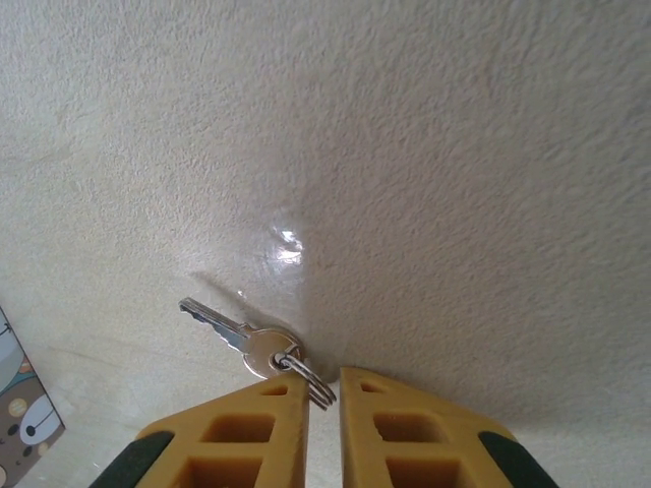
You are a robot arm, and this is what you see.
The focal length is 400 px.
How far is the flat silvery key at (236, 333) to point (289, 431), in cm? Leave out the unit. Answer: 3.1
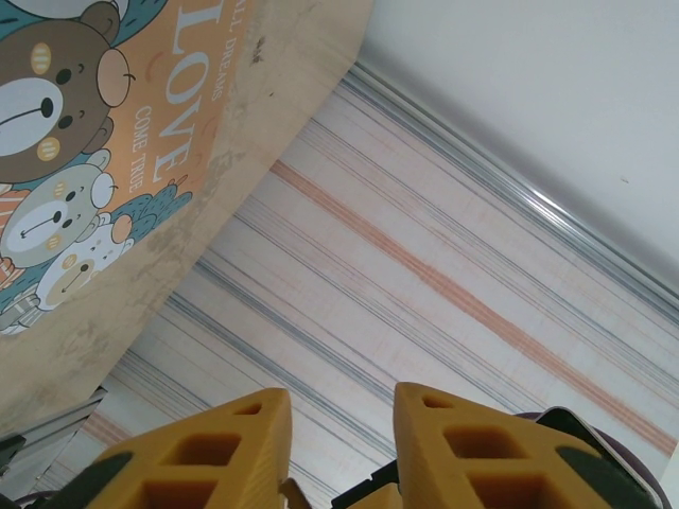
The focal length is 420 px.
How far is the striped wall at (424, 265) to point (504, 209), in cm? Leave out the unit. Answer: 20.6
